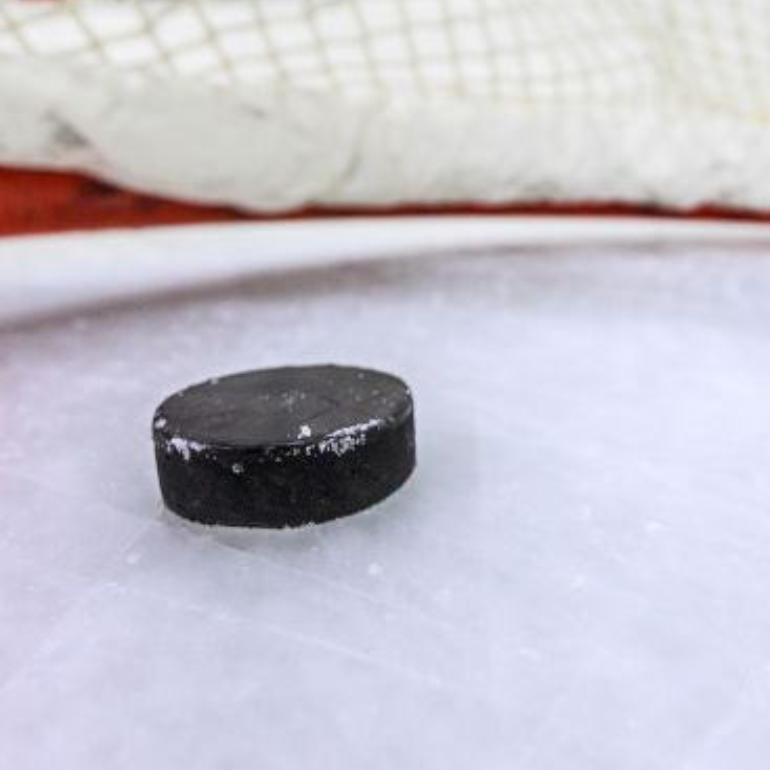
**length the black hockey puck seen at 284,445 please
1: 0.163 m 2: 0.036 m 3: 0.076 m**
3

